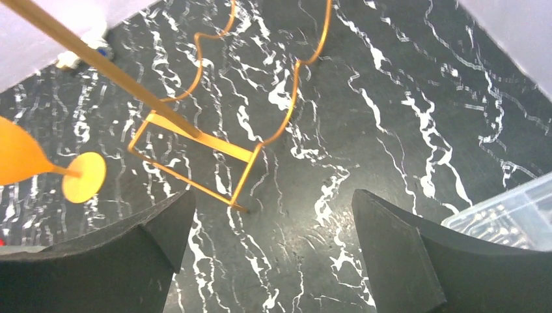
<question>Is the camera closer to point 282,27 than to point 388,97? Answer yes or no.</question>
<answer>no</answer>
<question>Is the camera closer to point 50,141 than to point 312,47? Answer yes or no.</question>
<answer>no</answer>
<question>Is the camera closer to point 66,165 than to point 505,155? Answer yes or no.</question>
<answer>no</answer>
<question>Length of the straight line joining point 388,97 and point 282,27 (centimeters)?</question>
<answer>around 17.9 centimetres</answer>
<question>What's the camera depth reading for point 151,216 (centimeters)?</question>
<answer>around 10.1 centimetres</answer>
